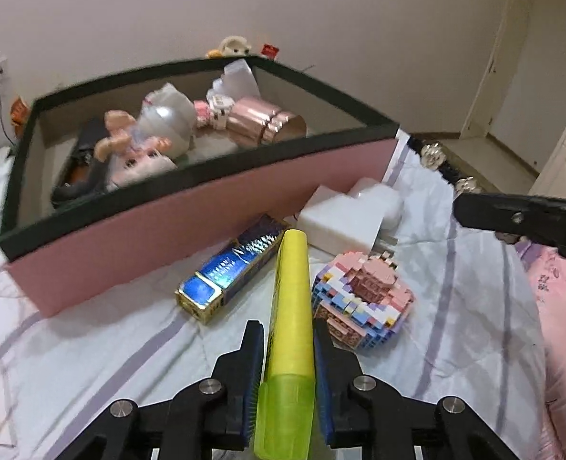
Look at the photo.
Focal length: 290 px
The z-distance from the camera to the pink box at (204, 225) is 16.4 cm.
The blue foil packet at (232, 268) lies at roughly 15.4 cm from the camera.
A string stretched from the pink box at (204, 225) to the yellow highlighter at (290, 301) would measure 7.6 cm.
Looking through the camera, the yellow highlighter at (290, 301) is about 11.2 cm away.
The straight-line distance between the blue foil packet at (232, 268) and the pastel brick model at (362, 301) is 6.9 cm.
